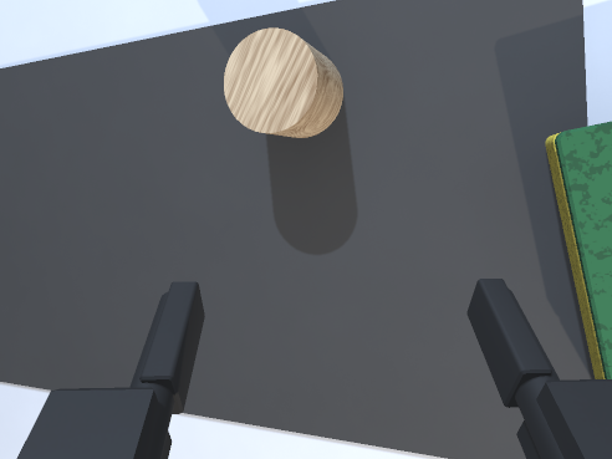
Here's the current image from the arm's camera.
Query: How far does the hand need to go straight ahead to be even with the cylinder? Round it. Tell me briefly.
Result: About 9 cm, forward only.
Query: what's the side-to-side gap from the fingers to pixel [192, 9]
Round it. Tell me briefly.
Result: Just about 7 cm left.
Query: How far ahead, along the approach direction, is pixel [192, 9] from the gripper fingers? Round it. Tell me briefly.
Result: Around 17 cm forward.
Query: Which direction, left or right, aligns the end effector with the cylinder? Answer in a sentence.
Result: The answer is left.
